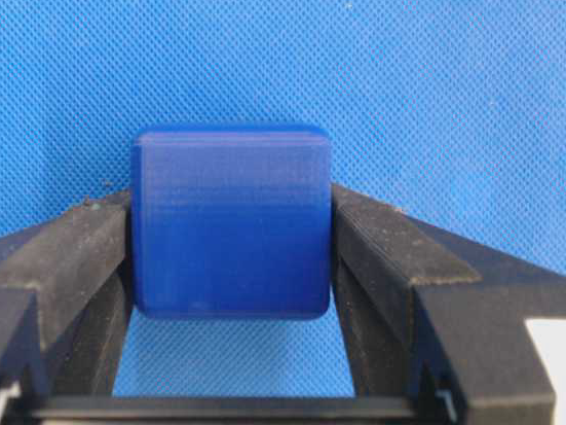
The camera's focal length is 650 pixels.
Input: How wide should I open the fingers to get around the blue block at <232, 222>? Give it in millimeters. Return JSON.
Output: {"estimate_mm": 42}
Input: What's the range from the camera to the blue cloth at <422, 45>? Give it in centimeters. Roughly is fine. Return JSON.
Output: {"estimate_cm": 17}
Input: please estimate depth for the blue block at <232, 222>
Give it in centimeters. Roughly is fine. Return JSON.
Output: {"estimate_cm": 14}
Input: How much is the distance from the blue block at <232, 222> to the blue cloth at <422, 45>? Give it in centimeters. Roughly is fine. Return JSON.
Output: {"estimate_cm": 7}
